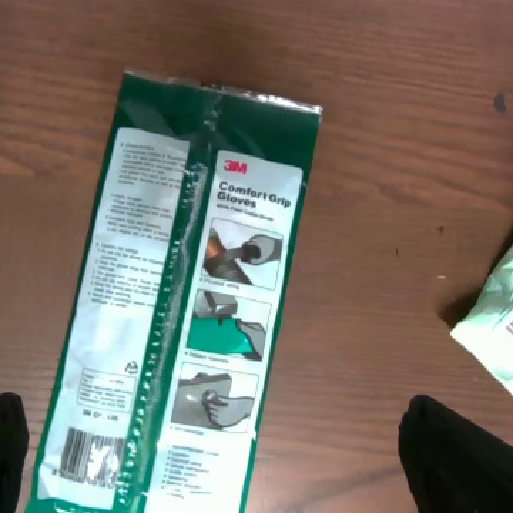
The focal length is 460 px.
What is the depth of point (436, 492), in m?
0.081
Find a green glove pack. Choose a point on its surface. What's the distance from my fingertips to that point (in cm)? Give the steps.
Where the fingertips would meet: pixel (205, 421), depth ≈ 9.5 cm
Green glove pack: pixel (147, 446), depth ≈ 28.2 cm
Forward = object depth − fingertip depth = 28.2 − 9.5 = 18.7 cm
Right of the fingertips ≈ -3.8 cm
Down from the fingertips ≈ 8.2 cm
Total distance = √(forward² + right² + down²) = √(18.7² + (-3.8)² + 8.2²) = 20.8 cm
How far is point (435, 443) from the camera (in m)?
0.079
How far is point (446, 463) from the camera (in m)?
0.075
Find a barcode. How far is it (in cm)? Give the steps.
Location: (90, 455)
Edges: (63, 451), (118, 465)
Size in pixels = √((118 − 63)² + (465 − 451)²) = 57 px
Real size ≈ 3.4 cm
Depth = focal length × real size / size in pixels = 460 × 3.4 / 57 = 27.4 cm
